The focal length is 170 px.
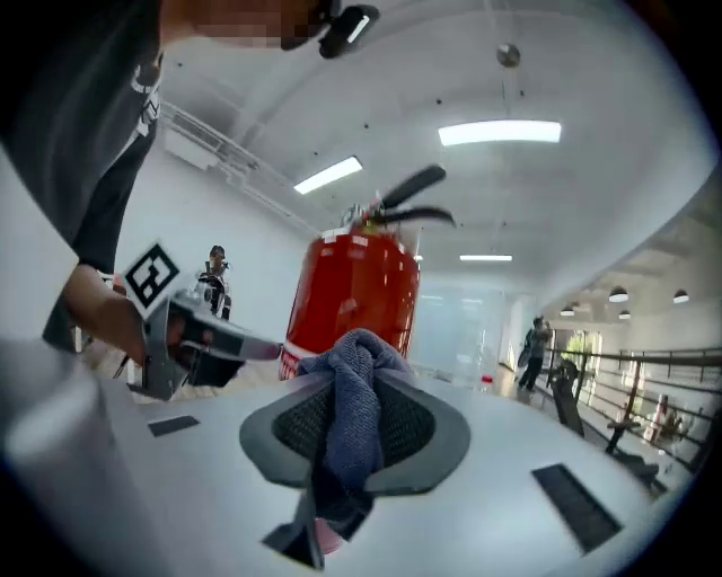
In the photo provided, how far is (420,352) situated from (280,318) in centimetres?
380.4

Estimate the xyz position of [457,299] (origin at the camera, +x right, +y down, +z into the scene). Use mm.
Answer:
(2851, 371, 4519)

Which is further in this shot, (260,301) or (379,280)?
(260,301)

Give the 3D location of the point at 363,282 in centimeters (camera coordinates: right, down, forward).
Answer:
(0.4, -0.3, 13.5)

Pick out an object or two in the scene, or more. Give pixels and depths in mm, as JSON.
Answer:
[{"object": "cloth", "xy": [359, 378], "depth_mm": 86}, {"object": "extinguisher", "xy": [355, 299], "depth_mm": 132}]

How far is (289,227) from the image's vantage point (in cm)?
386.8

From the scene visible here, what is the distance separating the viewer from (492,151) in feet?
5.911

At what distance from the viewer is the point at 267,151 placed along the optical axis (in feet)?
7.778

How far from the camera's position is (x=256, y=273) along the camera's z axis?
326.5 cm

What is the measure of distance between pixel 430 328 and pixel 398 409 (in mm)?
5102

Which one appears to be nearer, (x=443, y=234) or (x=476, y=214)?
(x=476, y=214)

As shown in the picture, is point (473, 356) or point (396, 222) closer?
point (396, 222)

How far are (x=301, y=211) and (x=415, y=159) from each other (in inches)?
107.61

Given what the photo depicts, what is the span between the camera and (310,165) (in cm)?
275.8

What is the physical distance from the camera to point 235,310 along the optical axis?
9.464 ft

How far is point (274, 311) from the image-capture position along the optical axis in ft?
11.903

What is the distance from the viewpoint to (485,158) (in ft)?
6.453

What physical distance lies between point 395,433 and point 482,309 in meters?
5.284
